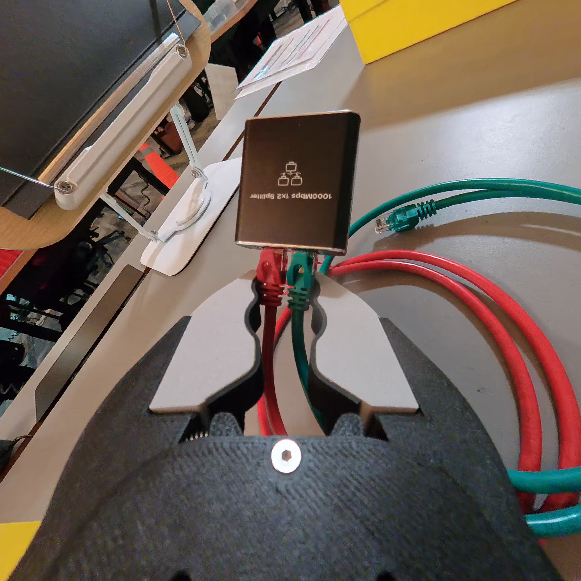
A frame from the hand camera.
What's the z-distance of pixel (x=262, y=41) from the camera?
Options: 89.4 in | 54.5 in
89.4 in
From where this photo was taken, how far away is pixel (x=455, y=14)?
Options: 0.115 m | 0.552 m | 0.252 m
0.252 m
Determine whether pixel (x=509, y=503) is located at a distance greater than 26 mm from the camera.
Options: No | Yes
Yes
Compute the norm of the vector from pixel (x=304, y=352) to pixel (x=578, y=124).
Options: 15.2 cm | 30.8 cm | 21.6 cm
21.6 cm
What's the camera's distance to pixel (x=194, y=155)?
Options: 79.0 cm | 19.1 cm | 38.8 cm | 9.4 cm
38.8 cm
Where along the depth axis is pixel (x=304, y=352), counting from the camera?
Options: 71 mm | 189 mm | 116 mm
116 mm
